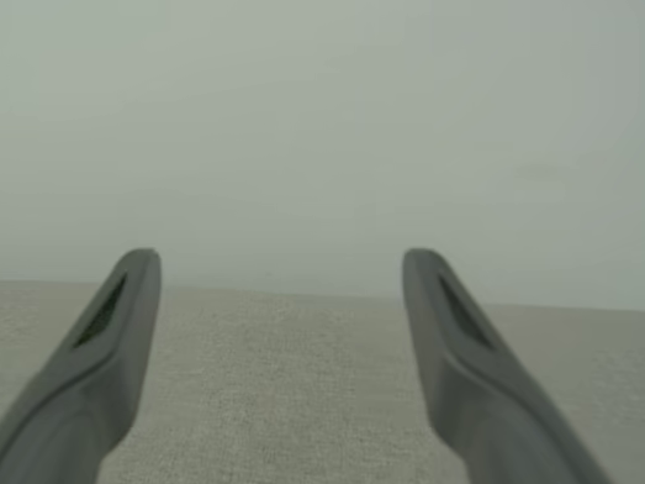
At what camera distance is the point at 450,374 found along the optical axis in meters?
0.083

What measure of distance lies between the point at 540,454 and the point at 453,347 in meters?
0.018

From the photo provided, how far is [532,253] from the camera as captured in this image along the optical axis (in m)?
0.657

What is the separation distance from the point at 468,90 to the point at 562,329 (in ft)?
0.844

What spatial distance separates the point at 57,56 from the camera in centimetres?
61.2

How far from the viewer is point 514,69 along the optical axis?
59.0cm

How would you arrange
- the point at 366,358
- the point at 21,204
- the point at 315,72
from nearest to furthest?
the point at 366,358, the point at 315,72, the point at 21,204

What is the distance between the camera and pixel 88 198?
0.668 meters

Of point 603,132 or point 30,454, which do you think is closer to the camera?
point 30,454

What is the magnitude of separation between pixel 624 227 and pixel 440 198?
189mm

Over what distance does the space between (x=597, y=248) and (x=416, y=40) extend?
0.949 ft

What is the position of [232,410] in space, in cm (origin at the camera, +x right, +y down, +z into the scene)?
(-5.2, 9.7, 34.5)

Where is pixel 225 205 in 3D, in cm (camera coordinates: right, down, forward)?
(-10.7, -4.1, 66.0)

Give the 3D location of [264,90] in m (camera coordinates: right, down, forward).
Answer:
(-0.059, -0.156, 0.612)

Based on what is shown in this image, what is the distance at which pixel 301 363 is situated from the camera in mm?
396

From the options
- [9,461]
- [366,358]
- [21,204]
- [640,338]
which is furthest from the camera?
[21,204]

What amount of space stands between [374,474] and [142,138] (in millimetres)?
460

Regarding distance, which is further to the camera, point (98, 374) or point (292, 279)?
point (292, 279)

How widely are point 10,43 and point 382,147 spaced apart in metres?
0.409

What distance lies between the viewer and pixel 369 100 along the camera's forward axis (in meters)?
0.609

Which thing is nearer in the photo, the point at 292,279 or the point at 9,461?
the point at 9,461

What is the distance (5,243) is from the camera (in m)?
0.697

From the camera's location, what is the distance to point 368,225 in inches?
25.85
